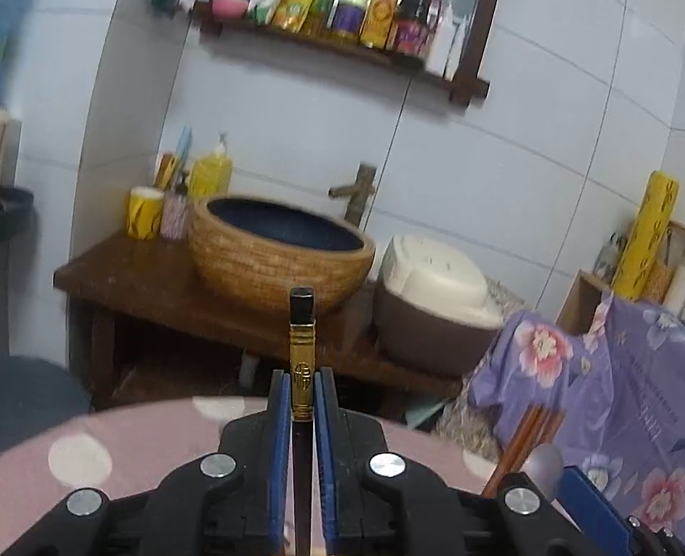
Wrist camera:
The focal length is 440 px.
Query: If I drew a straight line from the spot at pixel x=201, y=487 to the spot at pixel x=514, y=338, how long would it be?
1. 0.838 metres
2. 0.089 metres
3. 0.188 metres
4. 0.397 metres
Result: 1
Query: From the camera, how far is the spot at pixel x=20, y=190?
1. 0.165 metres
2. 0.325 metres
3. 1.265 metres
4. 0.641 metres
Result: 4
Query: In terms of depth, which comes first from the camera: the spot at pixel x=527, y=109 or the spot at pixel x=485, y=408?
1. the spot at pixel x=485, y=408
2. the spot at pixel x=527, y=109
Result: 1
Query: Quick one: the spot at pixel x=201, y=487 or the spot at pixel x=87, y=443, which is farther out from the camera?
1. the spot at pixel x=87, y=443
2. the spot at pixel x=201, y=487
Result: 1
Query: Compute the depth of the spot at pixel x=281, y=330 in camera coordinates.
1. 1.642 metres
2. 0.509 metres
3. 0.752 metres
4. 1.112 metres
Result: 3
Query: How far is the spot at pixel x=514, y=338 from where the picture was taken?
1. 0.280 metres
2. 0.816 metres
3. 0.478 metres
Result: 2
